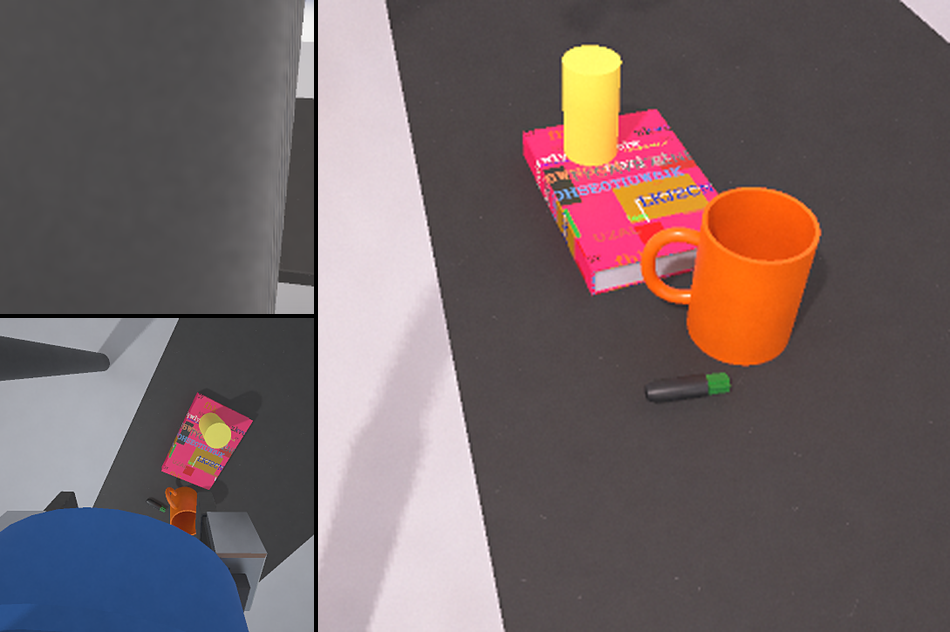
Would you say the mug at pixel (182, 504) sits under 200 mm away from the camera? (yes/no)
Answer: No.
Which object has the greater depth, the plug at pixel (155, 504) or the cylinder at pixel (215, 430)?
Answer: The plug is farther.
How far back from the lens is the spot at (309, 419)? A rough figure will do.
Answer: I'd estimate 423 mm.
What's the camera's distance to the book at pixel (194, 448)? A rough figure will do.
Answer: Its depth is about 445 mm.
